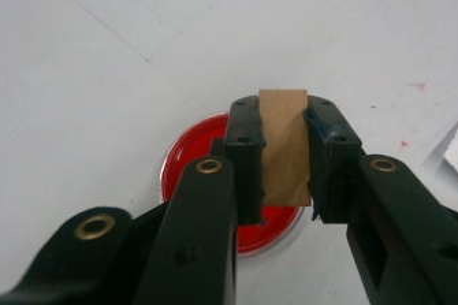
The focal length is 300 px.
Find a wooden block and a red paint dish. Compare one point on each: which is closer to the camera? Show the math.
Wooden block: pixel (282, 103), depth ≈ 10.5 cm
Red paint dish: pixel (192, 148), depth ≈ 16.5 cm
Comparison: 10.5 < 16.5
Closer to the camera: wooden block
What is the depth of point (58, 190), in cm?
16.9
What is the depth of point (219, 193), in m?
0.068
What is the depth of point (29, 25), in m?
0.208
